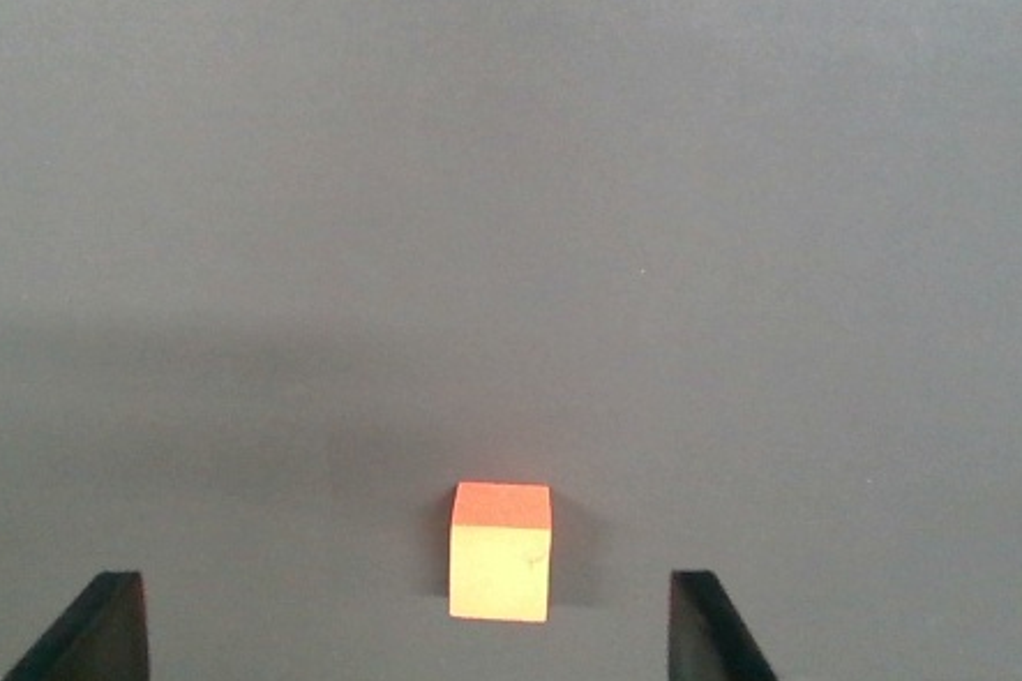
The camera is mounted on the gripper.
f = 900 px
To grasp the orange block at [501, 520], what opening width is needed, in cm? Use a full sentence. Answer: From the image, the width of the orange block at [501, 520] is estimated at 6.0 cm.
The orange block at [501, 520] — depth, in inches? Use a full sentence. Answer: The orange block at [501, 520] appears at a camera distance of 21.7 in.
